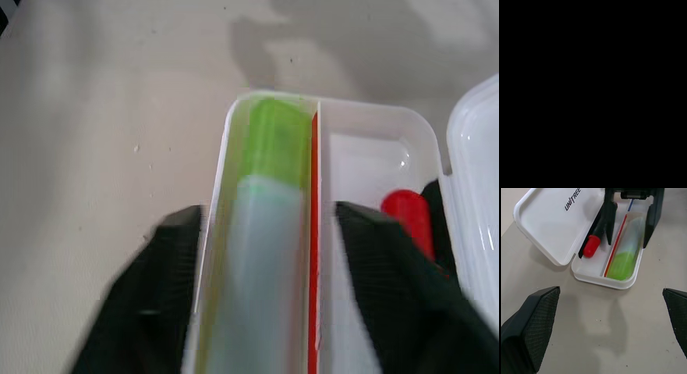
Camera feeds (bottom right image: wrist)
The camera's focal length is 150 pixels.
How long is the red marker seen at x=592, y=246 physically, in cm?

I'd guess 3.5 centimeters.

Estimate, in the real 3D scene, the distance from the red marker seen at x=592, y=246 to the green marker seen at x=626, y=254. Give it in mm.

I get 53 millimeters.

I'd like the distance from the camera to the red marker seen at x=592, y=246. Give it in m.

The red marker seen at x=592, y=246 sits about 0.228 meters away.

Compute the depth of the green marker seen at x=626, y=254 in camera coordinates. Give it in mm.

It's about 210 millimeters away.

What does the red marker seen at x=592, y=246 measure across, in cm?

Around 1.7 centimeters, I'd say.

